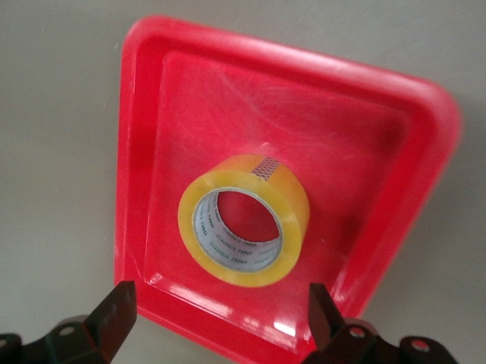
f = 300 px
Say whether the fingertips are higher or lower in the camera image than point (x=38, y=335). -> Higher.
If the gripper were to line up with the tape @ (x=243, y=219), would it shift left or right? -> Right.
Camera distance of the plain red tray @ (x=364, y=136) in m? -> 0.235 m.
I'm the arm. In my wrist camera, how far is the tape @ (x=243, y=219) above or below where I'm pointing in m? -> 0.006 m up.
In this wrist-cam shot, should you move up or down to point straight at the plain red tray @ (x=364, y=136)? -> Up.
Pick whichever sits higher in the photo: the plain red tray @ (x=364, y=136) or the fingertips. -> The plain red tray @ (x=364, y=136).
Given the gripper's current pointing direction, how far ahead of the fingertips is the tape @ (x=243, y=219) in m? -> 0.140 m.
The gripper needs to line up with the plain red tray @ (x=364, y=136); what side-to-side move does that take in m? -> 0.108 m right.
